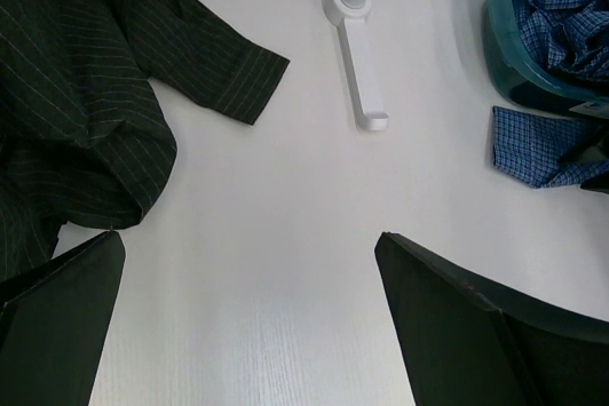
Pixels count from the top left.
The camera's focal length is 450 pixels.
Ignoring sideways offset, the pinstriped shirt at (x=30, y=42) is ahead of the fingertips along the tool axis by 0.161 meters.
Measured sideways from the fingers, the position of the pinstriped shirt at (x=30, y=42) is 0.139 meters to the left.
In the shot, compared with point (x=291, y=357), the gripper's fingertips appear higher.
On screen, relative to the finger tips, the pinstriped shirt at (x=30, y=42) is higher.
